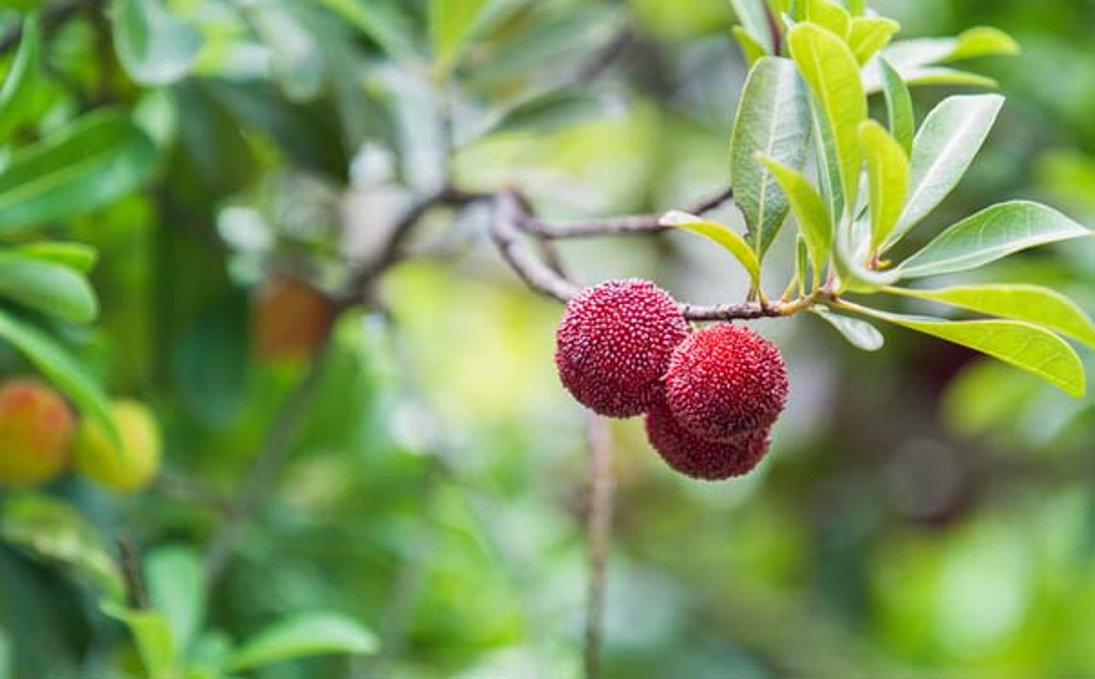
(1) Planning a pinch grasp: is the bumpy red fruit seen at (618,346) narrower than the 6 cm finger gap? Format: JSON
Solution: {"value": true}
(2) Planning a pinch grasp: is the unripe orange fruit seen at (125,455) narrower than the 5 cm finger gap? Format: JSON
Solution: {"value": true}
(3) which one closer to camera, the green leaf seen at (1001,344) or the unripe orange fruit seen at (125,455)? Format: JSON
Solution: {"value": "green leaf"}
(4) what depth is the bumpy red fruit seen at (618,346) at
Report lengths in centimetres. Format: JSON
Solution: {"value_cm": 37.8}
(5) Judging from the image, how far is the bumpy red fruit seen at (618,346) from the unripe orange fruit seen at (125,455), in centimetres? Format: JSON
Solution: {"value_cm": 19.1}
